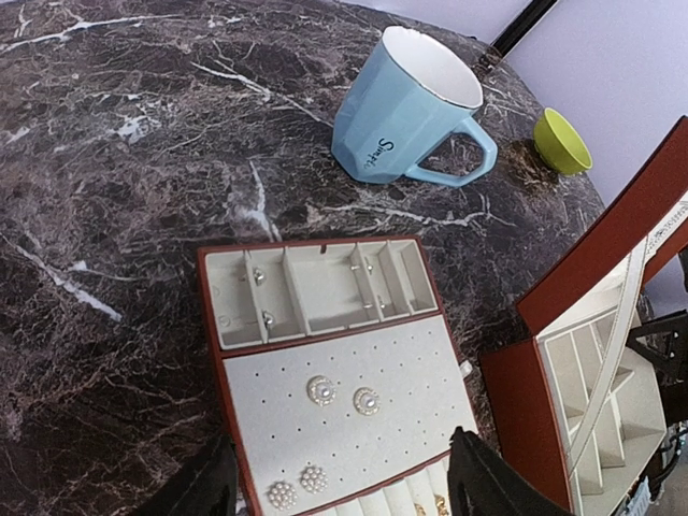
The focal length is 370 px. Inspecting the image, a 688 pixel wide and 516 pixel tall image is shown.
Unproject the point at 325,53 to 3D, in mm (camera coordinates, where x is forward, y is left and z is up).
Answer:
(364, 11, 227)

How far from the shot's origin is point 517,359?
0.240 metres

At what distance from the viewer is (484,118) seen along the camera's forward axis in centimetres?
45.2

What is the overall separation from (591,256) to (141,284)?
276 mm

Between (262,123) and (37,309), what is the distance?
21.5 cm

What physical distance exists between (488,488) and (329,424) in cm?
13.1

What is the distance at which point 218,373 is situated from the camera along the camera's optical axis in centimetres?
17.1

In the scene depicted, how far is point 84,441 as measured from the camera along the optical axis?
0.474 feet

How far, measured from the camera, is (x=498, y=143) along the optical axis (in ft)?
1.435

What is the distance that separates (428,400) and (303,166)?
7.54 inches

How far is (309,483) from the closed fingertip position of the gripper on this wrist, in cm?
9.5

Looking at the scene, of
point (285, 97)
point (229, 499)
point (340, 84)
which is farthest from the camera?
point (340, 84)

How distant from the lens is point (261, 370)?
18.1 centimetres

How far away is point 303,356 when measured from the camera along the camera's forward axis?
19.3cm

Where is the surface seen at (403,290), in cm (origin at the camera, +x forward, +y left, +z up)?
(23.9, -4.5, -2.1)

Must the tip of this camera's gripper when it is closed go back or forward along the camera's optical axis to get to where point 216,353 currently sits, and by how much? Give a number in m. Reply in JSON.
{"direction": "forward", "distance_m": 0.082}

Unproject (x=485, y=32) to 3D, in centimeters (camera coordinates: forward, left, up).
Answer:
(65.3, -32.8, 49.3)

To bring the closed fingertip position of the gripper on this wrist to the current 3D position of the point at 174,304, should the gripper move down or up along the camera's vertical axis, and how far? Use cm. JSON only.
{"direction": "up", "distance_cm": 2.8}

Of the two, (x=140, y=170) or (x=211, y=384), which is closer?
(x=211, y=384)

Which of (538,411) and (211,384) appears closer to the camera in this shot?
(211,384)

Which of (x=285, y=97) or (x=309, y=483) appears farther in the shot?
(x=285, y=97)

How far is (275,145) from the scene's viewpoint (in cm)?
27.7

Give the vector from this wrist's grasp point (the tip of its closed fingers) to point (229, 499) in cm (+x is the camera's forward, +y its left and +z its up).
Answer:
(-1.5, 2.9, -0.7)

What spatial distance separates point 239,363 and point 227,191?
121mm

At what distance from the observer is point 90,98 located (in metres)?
0.225

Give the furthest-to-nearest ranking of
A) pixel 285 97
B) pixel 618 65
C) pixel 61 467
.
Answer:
pixel 618 65 > pixel 285 97 > pixel 61 467

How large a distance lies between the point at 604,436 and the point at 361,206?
0.357m
